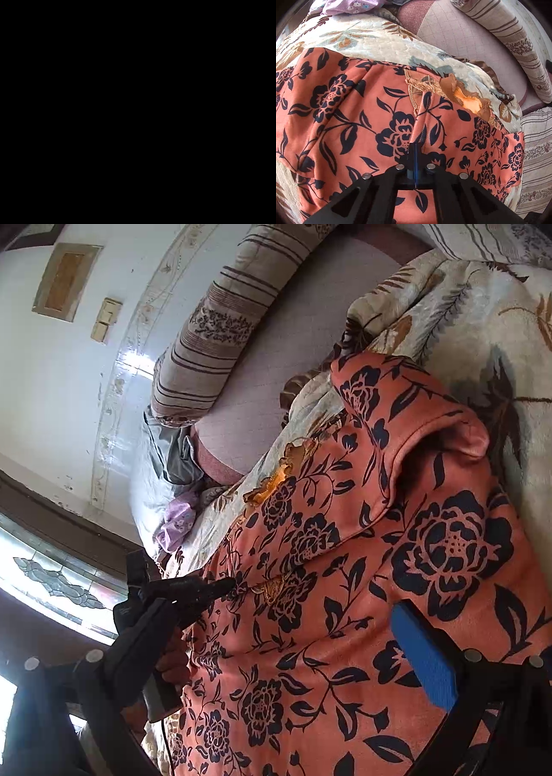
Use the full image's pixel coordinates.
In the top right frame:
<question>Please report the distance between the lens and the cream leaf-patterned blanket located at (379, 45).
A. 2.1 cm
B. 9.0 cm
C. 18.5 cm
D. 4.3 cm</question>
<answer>C. 18.5 cm</answer>
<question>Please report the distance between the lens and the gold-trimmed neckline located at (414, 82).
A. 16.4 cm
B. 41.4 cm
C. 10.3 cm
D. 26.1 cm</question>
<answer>A. 16.4 cm</answer>
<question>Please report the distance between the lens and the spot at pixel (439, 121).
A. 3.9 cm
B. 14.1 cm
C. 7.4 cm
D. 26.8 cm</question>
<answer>B. 14.1 cm</answer>
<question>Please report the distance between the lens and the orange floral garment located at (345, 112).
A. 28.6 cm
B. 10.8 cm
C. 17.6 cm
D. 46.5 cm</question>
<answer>B. 10.8 cm</answer>
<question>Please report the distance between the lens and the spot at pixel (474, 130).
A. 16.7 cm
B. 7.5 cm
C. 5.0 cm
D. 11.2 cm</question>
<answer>A. 16.7 cm</answer>
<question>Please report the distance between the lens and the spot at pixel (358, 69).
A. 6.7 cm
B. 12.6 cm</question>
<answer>B. 12.6 cm</answer>
